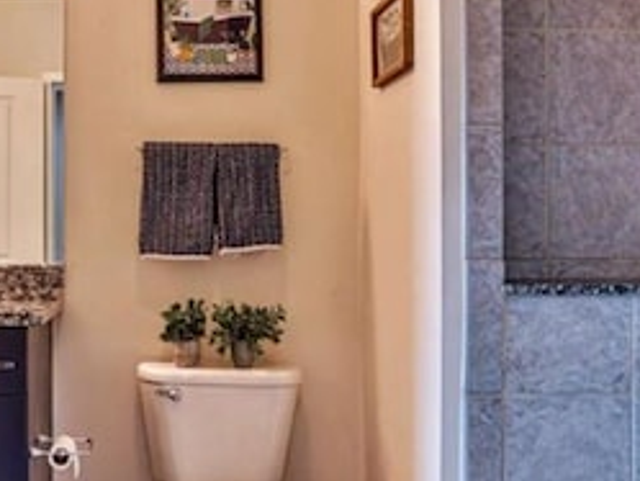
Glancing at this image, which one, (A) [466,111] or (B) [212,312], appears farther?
(B) [212,312]

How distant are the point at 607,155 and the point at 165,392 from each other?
4.25ft

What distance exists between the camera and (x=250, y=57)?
2461 mm

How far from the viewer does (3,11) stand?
232cm

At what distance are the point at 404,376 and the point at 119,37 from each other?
1242 mm

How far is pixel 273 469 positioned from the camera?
229cm

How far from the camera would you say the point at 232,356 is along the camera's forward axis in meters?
2.36

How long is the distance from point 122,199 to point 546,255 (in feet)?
3.77

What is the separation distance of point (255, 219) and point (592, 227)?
86cm

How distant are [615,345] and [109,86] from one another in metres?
1.46

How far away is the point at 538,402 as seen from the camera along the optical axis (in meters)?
1.99

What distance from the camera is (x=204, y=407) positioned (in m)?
2.22

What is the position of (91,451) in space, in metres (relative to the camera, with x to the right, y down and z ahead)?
(-0.67, 0.62, 2.37)

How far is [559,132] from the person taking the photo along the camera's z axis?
2.32 m

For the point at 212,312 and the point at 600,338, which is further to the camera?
the point at 212,312

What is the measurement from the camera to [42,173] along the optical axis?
2.35 meters

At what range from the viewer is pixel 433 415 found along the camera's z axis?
1.99 metres

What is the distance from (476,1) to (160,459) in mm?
1397

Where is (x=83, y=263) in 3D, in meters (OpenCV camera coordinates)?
(-0.70, 0.07, 2.37)

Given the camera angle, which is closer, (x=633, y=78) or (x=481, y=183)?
(x=481, y=183)

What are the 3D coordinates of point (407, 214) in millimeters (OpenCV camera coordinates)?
(197, -64, 2137)
